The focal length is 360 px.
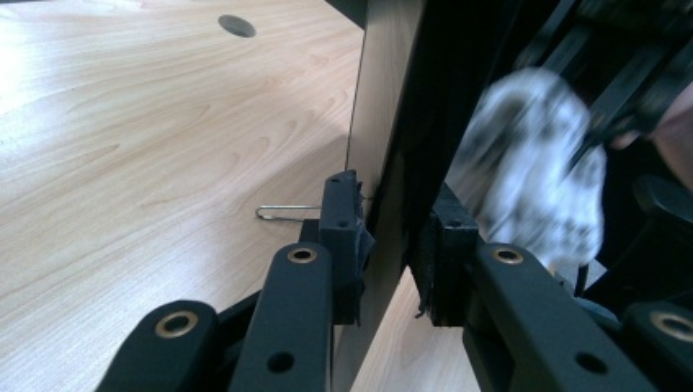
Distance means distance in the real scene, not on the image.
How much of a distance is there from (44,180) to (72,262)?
67 mm

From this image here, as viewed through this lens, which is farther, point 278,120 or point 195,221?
point 278,120

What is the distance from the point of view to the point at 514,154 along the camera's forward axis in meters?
0.16

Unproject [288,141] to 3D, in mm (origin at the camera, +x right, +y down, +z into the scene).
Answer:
(-60, -57, 370)

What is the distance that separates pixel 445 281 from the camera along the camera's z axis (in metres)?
0.08

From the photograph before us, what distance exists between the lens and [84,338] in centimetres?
19.7

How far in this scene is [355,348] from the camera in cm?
12.9

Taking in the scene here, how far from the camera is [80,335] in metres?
0.20

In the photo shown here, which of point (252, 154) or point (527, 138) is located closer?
point (527, 138)

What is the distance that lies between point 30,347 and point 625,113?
0.32 metres

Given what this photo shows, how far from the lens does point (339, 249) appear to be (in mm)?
81

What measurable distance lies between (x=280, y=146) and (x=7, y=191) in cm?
20.7

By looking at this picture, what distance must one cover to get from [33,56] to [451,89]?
381 mm

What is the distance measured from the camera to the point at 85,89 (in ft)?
0.99

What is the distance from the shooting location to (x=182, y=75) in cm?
36.3

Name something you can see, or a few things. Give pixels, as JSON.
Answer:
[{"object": "thin panel", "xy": [384, 123]}]

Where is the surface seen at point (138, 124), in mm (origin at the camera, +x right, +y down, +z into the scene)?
(-178, -61, 301)

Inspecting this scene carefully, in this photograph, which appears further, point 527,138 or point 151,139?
point 151,139
